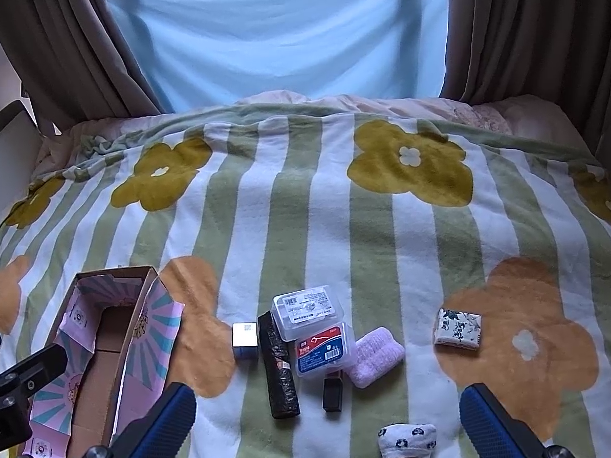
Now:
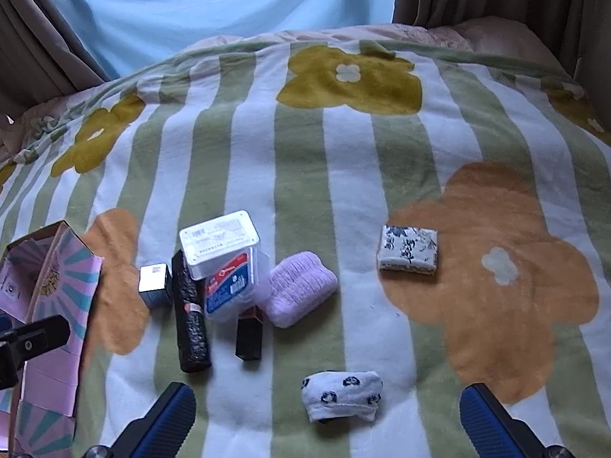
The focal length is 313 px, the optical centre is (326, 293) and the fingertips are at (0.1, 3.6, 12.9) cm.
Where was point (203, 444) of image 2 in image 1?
out of view
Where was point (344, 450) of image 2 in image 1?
out of view
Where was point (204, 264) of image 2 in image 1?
[297, 330]
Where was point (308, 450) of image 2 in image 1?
out of view
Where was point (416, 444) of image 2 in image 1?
out of view
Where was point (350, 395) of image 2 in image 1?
[416, 442]
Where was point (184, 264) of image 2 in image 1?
[274, 325]
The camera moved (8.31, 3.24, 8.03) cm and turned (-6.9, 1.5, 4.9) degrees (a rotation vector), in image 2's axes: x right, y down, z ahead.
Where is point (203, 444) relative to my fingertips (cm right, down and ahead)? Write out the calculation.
Same point in image 1: out of view, so can't triangulate
Depth ~ 25.5 cm
Right of the camera ~ -11.6 cm
Down from the camera ~ 14.3 cm
Offset = (right, down, depth) - fingertips = (-11.6, 14.3, 25.5) - (0.1, 3.6, 12.9) = (-11.7, 10.7, 12.6) cm
Would the fingertips close on that exact spot? no
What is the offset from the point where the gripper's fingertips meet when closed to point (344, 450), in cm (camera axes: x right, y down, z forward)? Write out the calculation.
Same point in image 1: out of view, so can't triangulate
Depth ~ 24.1 cm
Right of the camera ~ 1.6 cm
Down from the camera ~ 13.2 cm
Offset = (right, down, depth) - fingertips = (1.6, 13.2, 24.1) - (0.1, 3.6, 12.9) = (1.5, 9.6, 11.2) cm
Would the fingertips close on that exact spot? no
